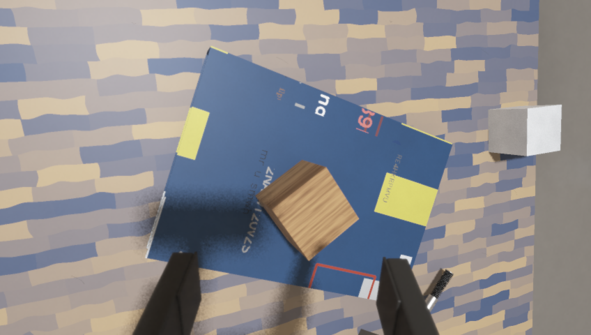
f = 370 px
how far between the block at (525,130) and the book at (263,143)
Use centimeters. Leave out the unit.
19.8

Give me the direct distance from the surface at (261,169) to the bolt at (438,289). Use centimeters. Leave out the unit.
18.0

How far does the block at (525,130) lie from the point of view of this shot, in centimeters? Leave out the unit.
28.0

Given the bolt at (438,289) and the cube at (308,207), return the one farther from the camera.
bolt

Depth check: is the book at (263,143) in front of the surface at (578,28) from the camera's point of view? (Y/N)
Y

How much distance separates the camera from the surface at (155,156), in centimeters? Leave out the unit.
22.6

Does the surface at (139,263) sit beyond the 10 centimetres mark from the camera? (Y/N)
Y

